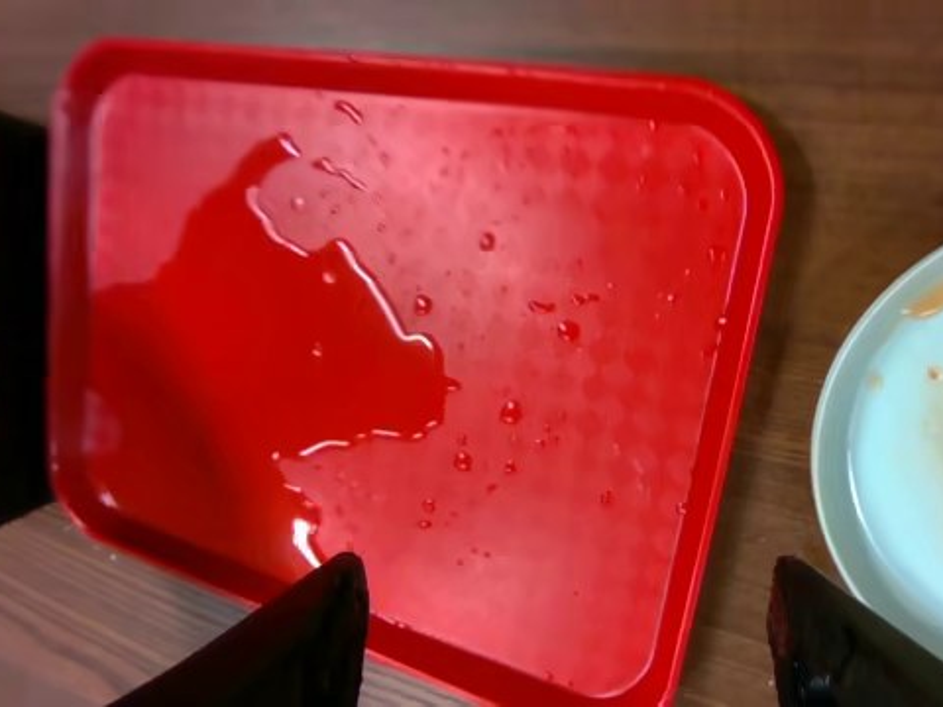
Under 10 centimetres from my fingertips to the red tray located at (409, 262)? No.
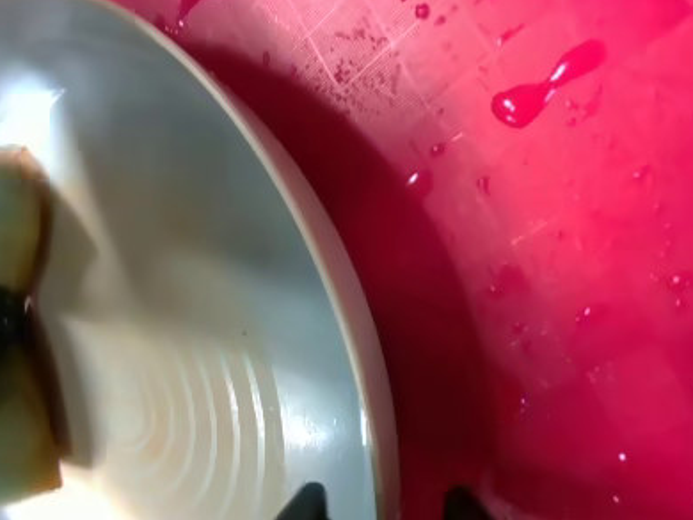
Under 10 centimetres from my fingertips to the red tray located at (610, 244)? Yes.
